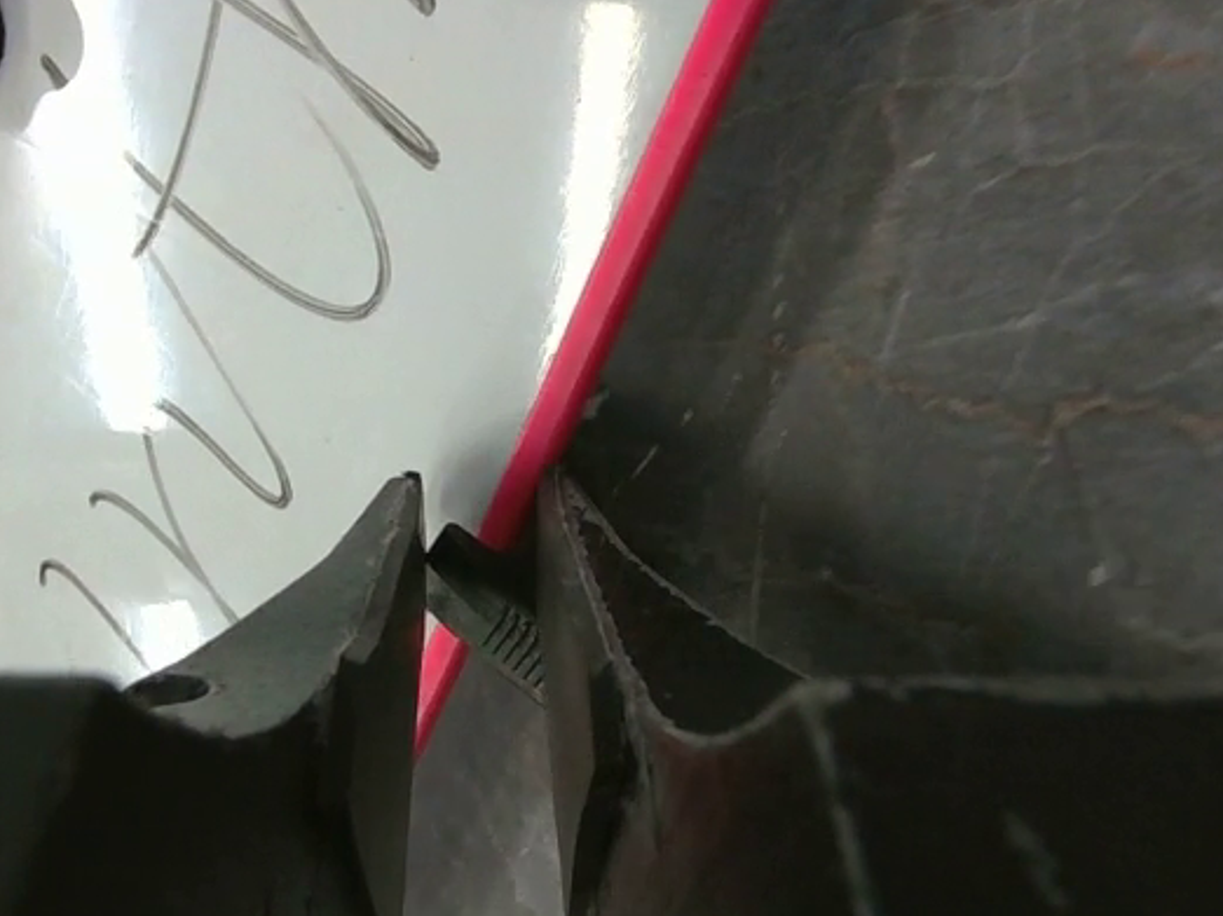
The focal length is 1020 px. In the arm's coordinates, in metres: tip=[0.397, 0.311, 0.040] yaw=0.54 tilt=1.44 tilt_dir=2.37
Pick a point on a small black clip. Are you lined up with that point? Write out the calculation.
Small black clip: pixel (486, 607)
Spot straight below the gripper: (485, 497)
Offset right in the picture ≈ 0.003 m
Offset up in the picture ≈ -0.017 m
Picture right, in the arm's axes = (cos(yaw), sin(yaw)) = (cos(0.54), sin(0.54)) = (0.858, 0.514)
Picture up, in the arm's axes = (-sin(yaw), cos(yaw)) = (-0.514, 0.858)
Move = offset right × picture right + offset up × picture up = 0.003 × (0.858, 0.514) + (-0.017) × (-0.514, 0.858) = (0.011, -0.013) m
Goal = tip + move = (0.397, 0.311) + (0.011, -0.013) = (0.408, 0.298) m
Length of the move = √(0.011² + (-0.013)²) = 0.017 m
Lined up (within 0.02 m)? 0.017 < 0.02, so yes
